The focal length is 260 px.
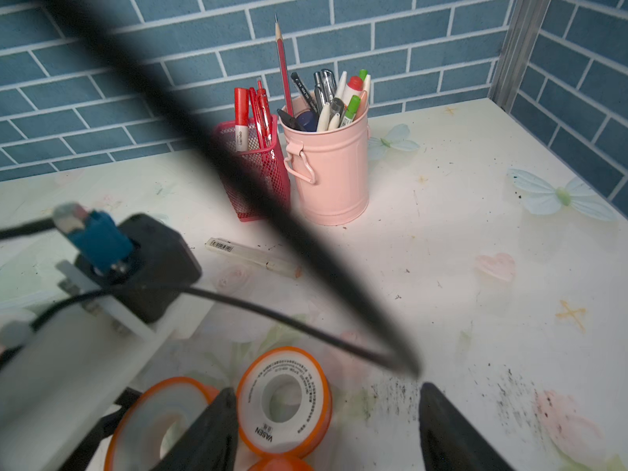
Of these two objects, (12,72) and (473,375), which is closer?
(473,375)

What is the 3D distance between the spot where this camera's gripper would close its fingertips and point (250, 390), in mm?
133

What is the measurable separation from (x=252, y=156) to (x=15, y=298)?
1.129 feet

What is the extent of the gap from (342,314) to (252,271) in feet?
0.385

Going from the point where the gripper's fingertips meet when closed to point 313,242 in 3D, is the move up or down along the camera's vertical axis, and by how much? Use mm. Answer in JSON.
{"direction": "up", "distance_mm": 45}

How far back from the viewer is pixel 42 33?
420 millimetres

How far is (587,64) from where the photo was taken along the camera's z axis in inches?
13.83

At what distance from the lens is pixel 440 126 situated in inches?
17.84

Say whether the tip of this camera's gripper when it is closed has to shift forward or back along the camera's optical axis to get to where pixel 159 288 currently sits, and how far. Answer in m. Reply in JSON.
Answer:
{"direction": "forward", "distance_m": 0.030}

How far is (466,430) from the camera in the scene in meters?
0.069

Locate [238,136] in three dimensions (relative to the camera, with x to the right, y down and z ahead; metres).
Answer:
(-0.092, -0.113, 0.332)

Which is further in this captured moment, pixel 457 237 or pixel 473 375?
pixel 457 237

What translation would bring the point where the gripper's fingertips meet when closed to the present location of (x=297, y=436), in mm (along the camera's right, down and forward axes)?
(-15, 76, 86)

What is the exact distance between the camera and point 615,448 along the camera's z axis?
0.168 m

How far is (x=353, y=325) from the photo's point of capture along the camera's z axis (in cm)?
25.0

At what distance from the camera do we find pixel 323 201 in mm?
314

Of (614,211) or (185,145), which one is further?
(185,145)

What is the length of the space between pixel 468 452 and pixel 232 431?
7.0 centimetres

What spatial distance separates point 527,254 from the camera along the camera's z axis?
10.73 inches

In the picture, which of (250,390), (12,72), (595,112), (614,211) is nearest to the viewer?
(250,390)

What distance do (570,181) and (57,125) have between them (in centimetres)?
83.6

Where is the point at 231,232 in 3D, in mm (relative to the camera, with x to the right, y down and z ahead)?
(-109, -2, 355)

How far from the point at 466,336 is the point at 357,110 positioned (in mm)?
216

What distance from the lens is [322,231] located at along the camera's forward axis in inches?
13.16

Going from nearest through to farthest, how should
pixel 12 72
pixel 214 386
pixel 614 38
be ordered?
pixel 214 386 < pixel 614 38 < pixel 12 72

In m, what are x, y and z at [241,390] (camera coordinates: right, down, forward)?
(-0.056, 0.112, 0.203)

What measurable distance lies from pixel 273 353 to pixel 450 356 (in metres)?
0.150
